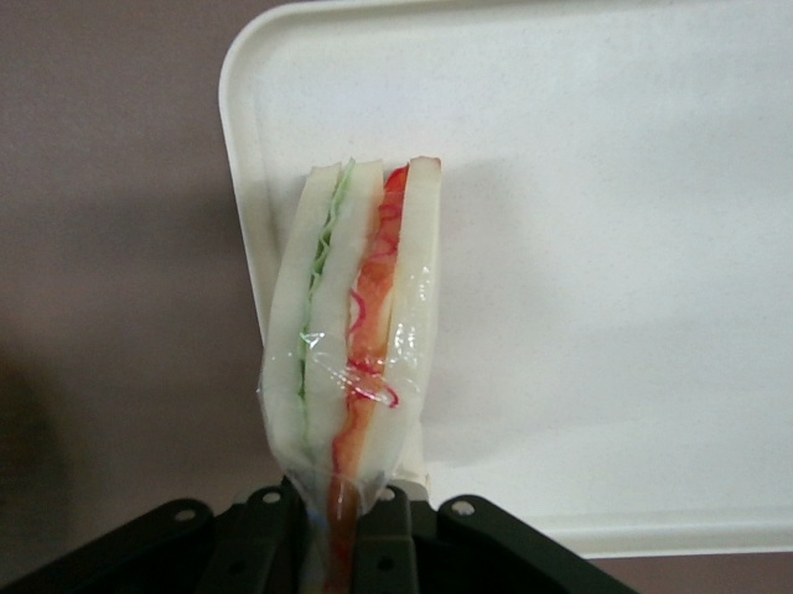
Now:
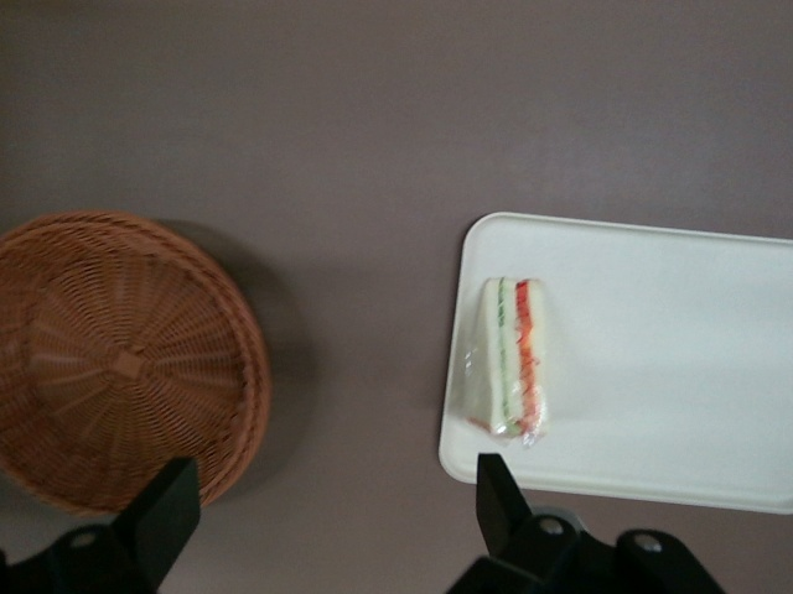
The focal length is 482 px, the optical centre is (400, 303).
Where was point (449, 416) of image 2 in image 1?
hidden
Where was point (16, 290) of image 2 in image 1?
out of view
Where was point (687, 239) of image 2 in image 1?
out of view
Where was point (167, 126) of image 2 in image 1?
out of view
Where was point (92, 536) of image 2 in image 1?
on the gripper
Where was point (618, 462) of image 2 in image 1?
[636, 490]
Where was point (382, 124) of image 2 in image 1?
out of view
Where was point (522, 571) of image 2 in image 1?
on the gripper
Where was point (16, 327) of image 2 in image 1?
out of view
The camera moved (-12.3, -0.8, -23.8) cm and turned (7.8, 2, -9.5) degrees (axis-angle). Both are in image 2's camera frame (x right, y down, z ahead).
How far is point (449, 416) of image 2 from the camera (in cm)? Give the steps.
Match in image 1: hidden, so can't triangulate
Depth ≈ 47.3 cm
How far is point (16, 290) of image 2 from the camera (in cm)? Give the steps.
Match in image 1: out of view, so can't triangulate
Depth ≈ 43.7 cm
